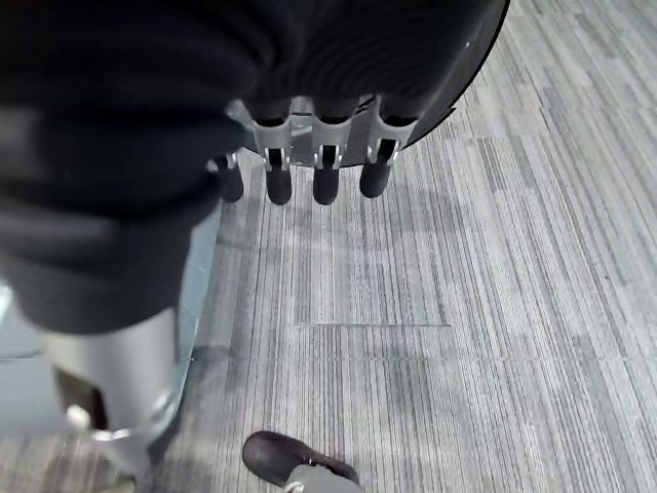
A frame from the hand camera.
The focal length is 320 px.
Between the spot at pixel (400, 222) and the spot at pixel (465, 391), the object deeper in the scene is the spot at pixel (400, 222).
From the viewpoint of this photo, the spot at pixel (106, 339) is 0.070m away.
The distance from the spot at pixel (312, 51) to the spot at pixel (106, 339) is 0.075m.
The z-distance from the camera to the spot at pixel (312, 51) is 0.067m.
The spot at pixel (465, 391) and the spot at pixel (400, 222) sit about 0.354m from each other.
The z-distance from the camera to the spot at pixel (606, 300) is 0.610m.
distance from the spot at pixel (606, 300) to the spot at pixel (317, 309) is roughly 0.551m
